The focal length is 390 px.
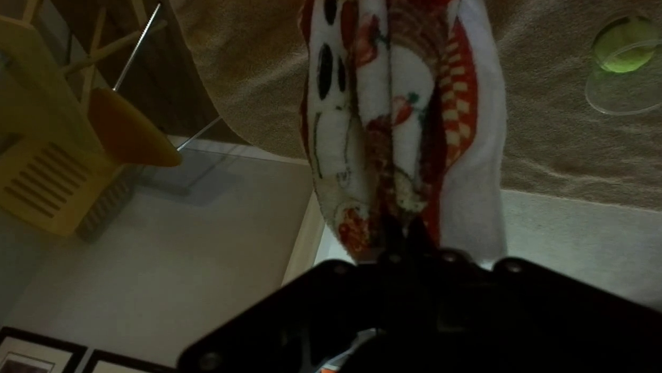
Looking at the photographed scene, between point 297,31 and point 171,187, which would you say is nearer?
point 297,31

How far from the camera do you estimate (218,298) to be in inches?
70.66

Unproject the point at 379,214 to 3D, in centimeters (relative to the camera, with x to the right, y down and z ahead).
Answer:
(2.0, 1.2, 16.1)

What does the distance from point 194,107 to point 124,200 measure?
646 mm

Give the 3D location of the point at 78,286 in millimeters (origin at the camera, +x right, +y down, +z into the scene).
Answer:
(-1221, 482, 1891)

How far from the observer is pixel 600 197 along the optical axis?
73.4 cm

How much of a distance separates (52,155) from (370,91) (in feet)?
7.04

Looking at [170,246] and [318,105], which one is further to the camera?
[170,246]

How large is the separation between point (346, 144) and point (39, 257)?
231.9 cm

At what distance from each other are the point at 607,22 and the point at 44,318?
7.469 feet

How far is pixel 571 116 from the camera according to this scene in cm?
60.6

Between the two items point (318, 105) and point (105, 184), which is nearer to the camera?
point (318, 105)

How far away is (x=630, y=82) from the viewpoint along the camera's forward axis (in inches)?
21.27

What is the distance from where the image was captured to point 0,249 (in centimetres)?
173.4

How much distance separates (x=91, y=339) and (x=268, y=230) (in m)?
0.91

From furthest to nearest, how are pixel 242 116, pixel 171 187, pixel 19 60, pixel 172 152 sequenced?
pixel 171 187
pixel 172 152
pixel 19 60
pixel 242 116

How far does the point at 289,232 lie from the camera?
6.498 ft

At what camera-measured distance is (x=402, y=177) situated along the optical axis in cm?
15.3

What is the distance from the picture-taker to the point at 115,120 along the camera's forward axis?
160.5 cm

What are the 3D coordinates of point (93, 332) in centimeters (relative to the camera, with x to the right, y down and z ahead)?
(-106.6, 65.7, 175.1)

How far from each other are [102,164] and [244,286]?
3.070 ft

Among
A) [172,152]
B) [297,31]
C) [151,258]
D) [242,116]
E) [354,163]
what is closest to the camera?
[354,163]

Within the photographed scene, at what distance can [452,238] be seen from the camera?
0.506ft
